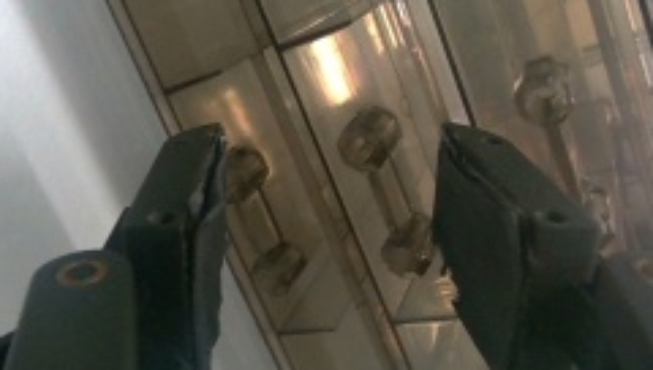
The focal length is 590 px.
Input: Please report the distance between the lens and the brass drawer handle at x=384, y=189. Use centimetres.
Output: 12.9 cm.
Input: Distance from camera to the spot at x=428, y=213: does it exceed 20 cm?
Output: No.
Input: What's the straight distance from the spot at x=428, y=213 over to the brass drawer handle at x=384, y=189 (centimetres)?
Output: 1.1 cm.
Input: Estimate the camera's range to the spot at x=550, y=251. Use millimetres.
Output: 74 mm.
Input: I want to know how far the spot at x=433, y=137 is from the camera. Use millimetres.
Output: 122 mm.
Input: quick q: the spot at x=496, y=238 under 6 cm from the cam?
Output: No.
